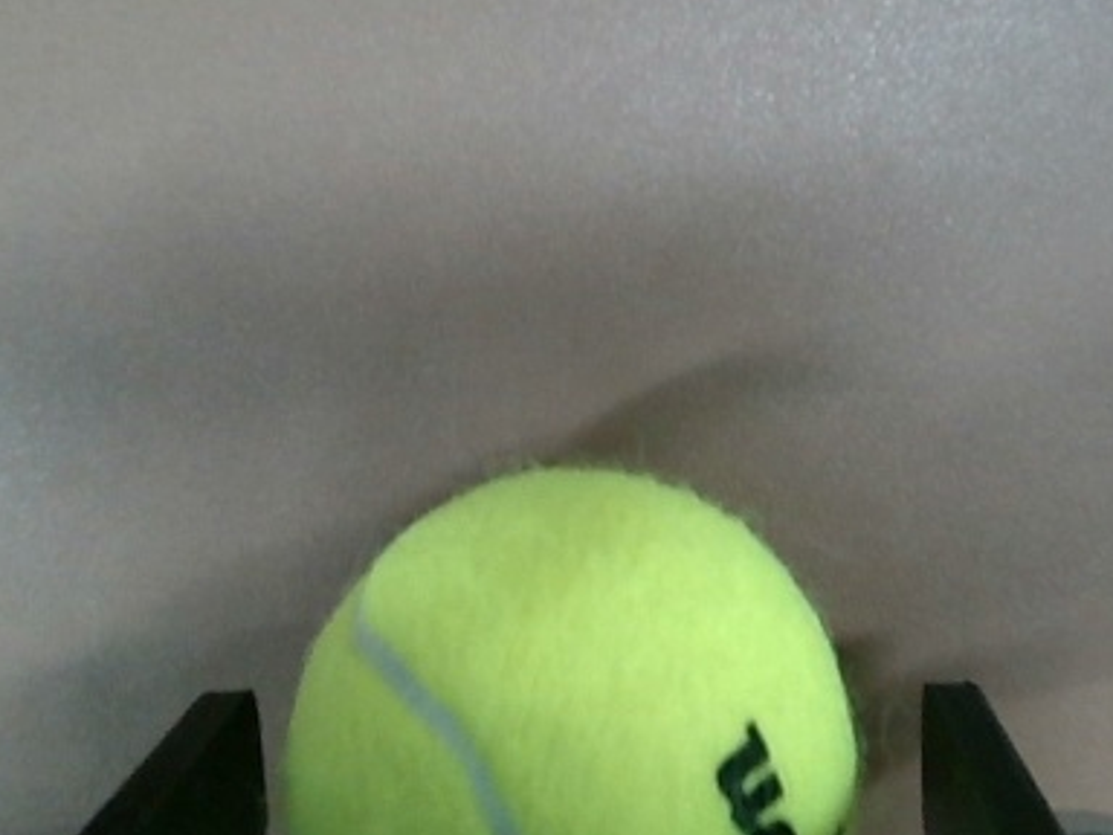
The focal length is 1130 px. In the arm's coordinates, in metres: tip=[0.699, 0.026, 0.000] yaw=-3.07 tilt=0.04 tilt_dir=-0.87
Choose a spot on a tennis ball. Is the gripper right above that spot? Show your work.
Tennis ball: pixel (572, 740)
Going straight down, the gripper lands at: (593, 711)
Error right in the picture ≈ 0.002 m
Error up in the picture ≈ 0.022 m (as if seen from straight overhead; perspective puts the point's pixel below the landing spot)
Picture right, in the arm's axes = (cos(yaw), sin(yaw)) = (cos(-3.07), sin(-3.07)) = (-0.997, -0.072)
Picture up, in the arm's axes = (-sin(yaw), cos(yaw)) = (0.072, -0.997)
Move = error right × picture right + error up × picture up = 0.002 × (-0.997, -0.072) + 0.022 × (0.072, -0.997) = (0.000, -0.022) m
New position = tip + move = (0.699, 0.026) + (0.000, -0.022) = (0.699, 0.004) m
Length of the move = √(0.000² + (-0.022)²) = 0.022 m
Lined up (within 0.02 m)? 0.022 ≥ 0.02, so no
